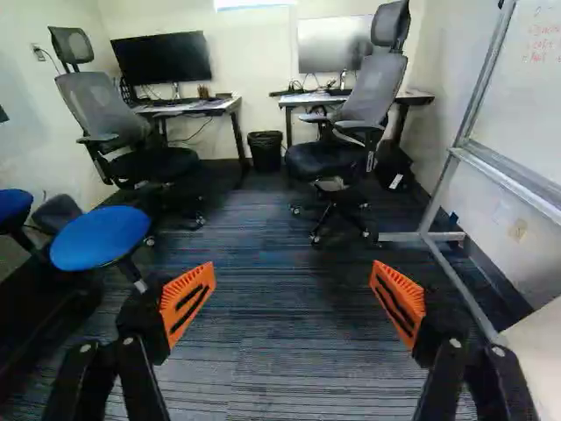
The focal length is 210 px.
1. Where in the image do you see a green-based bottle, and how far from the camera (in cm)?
I don't see a green-based bottle.
2. Tell me if the spot at pixel (219,221) is beyond 200 cm from the camera.
No
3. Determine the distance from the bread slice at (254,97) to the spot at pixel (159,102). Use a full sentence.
I can't spot any bread slice.
4. Tell me the distance from the viewpoint to the spot at pixel (189,227). Use a full sentence.
The camera sees the spot at pixel (189,227) at a depth of 162 cm.
